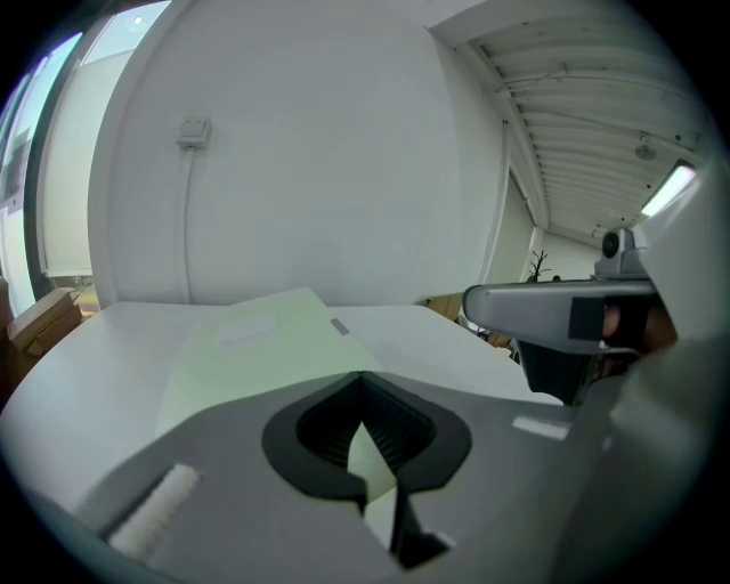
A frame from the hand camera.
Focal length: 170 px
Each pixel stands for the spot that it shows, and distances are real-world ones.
A straight line from point (457, 219) to point (440, 145) would be 439mm long.
The front-to-back separation from point (457, 219) back to point (460, 276) is 225mm.
The z-distance from the camera to point (441, 293) is 1080mm.
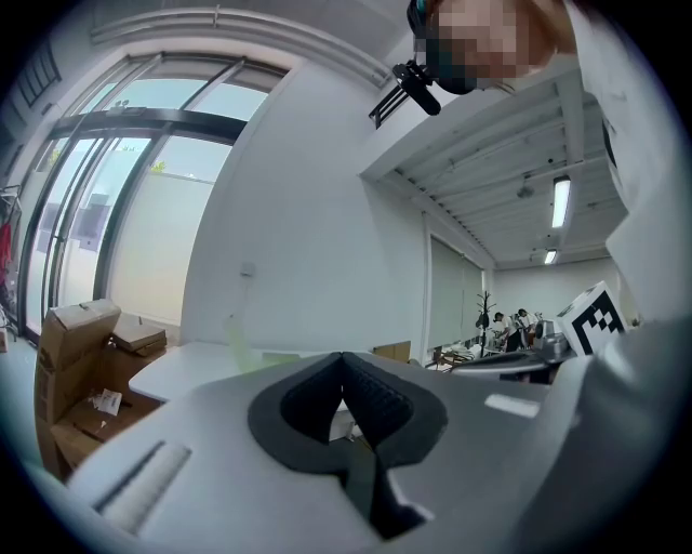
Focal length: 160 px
A straight line from point (386, 226) to point (361, 251) would be 472mm long.
The z-distance from the camera to point (364, 173) is 1556mm.
